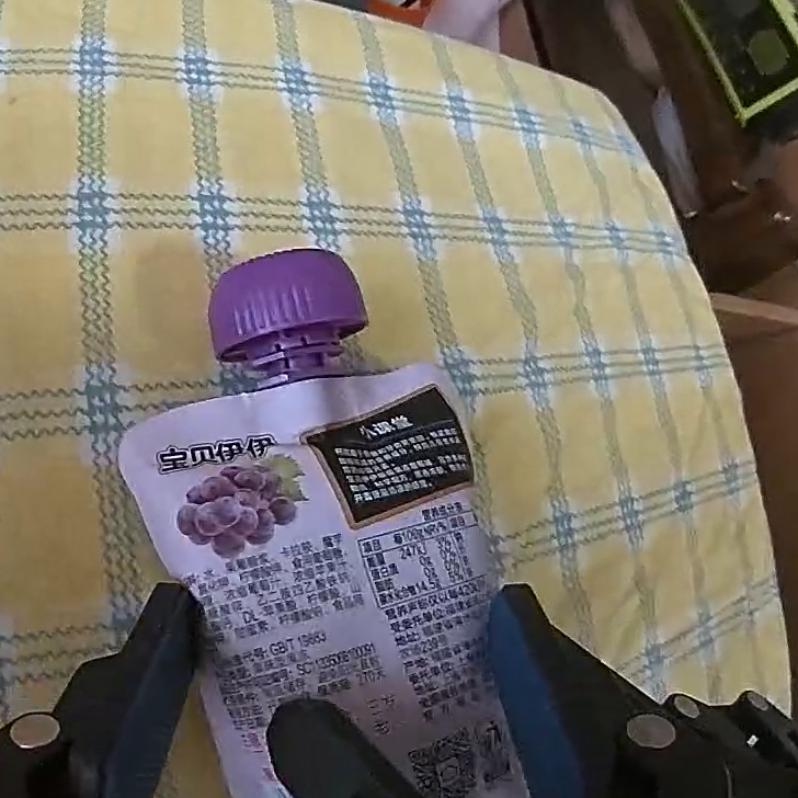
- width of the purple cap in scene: 0.03 m
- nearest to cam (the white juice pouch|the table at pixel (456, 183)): the white juice pouch
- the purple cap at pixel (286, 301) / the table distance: 0.10 m
